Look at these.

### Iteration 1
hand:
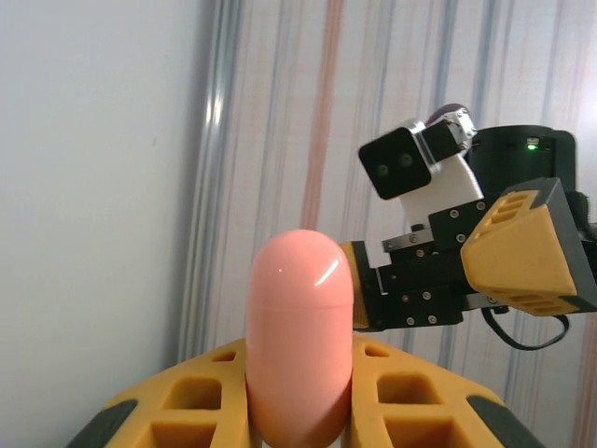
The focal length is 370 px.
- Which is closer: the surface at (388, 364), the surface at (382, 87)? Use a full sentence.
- Comparing the surface at (388, 364) with the surface at (382, 87), the nearer to the camera is the surface at (388, 364).
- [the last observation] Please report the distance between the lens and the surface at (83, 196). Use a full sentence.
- Measured from the camera, the surface at (83, 196) is 61.7 cm away.

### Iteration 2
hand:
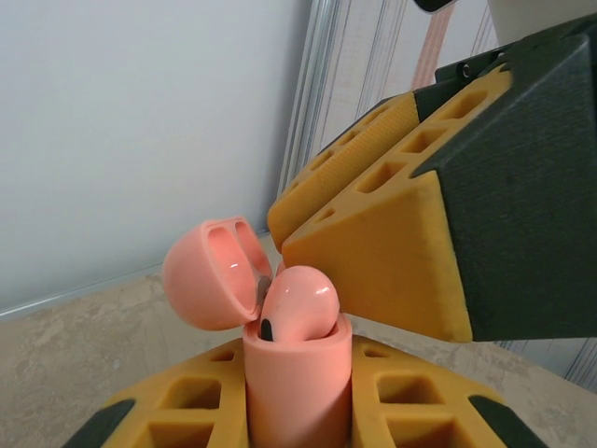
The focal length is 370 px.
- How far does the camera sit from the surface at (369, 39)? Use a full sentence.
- From the viewpoint of this photo, the surface at (369, 39) is 74.3 cm away.
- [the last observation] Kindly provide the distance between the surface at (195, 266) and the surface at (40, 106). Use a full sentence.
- The vector from the surface at (195, 266) to the surface at (40, 106) has a length of 57.7 cm.
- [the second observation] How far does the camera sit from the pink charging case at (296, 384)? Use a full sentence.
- The distance from the camera to the pink charging case at (296, 384) is 6.1 cm.
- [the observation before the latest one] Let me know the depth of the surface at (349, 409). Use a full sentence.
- The distance from the camera to the surface at (349, 409) is 6.8 cm.
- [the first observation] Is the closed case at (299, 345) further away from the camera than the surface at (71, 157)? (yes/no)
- no
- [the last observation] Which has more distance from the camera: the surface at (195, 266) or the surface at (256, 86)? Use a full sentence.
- Between the surface at (256, 86) and the surface at (195, 266), the one lying at greater depth is the surface at (256, 86).
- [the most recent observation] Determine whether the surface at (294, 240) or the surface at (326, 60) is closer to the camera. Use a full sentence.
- Looking at the surface at (294, 240) and the surface at (326, 60), the camera sits closer to the surface at (294, 240).
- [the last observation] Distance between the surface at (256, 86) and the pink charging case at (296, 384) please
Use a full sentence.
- A straight line from the surface at (256, 86) to the pink charging case at (296, 384) would be 81.0 cm long.
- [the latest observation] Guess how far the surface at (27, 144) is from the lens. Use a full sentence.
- From the lens, the surface at (27, 144) is about 50.5 cm away.
